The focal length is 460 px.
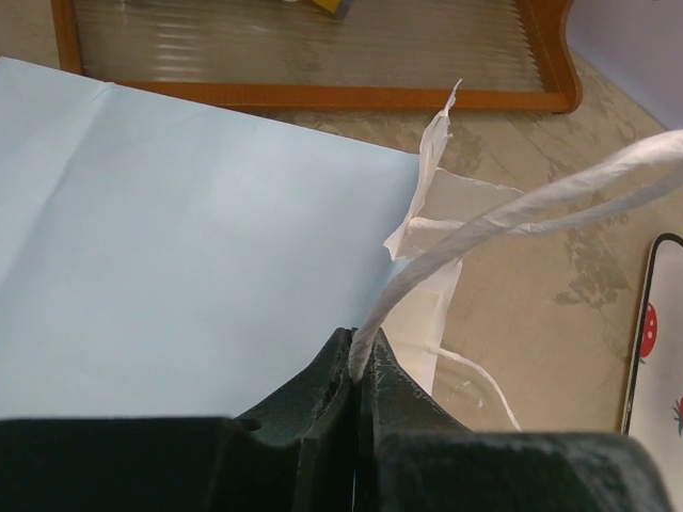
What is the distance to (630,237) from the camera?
0.51 metres

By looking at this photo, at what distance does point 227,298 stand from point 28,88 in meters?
0.20

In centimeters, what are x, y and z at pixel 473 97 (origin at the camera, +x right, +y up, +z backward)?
(13.5, 16.2, -46.0)

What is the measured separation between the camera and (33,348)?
0.985ft

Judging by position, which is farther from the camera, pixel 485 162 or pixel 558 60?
pixel 558 60

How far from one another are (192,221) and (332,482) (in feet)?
0.98

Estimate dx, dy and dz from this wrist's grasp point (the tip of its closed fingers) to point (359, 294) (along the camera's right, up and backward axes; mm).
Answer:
(7, -3, -191)

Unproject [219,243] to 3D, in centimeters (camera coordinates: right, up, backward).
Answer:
(-8.7, 0.9, -33.9)

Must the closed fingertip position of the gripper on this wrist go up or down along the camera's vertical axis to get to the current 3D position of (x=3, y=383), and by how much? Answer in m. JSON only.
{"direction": "down", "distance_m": 0.051}

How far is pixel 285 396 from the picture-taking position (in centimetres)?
8.8

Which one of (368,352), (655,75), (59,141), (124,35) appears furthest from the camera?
(655,75)

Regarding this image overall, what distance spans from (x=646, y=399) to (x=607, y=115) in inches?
13.77

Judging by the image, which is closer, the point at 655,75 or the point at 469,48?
the point at 469,48

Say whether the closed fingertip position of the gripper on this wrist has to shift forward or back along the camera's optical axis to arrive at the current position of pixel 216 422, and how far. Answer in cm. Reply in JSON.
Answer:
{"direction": "back", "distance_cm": 11.4}

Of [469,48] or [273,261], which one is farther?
[469,48]

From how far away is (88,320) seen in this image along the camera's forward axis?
31.0cm

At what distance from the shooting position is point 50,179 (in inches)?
12.92

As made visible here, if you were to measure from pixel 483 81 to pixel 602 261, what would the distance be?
0.24 m

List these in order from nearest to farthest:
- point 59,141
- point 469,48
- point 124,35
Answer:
1. point 59,141
2. point 124,35
3. point 469,48

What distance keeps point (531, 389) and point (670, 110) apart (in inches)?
18.39

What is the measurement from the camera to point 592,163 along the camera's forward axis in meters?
0.53

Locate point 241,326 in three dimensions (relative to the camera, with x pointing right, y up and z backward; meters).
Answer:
(-0.069, -0.050, -0.331)

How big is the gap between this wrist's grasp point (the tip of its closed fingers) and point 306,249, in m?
0.20

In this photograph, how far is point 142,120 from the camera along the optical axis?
1.128ft

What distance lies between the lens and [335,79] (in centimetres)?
43.1

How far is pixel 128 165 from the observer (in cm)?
33.7

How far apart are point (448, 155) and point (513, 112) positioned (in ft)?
0.38
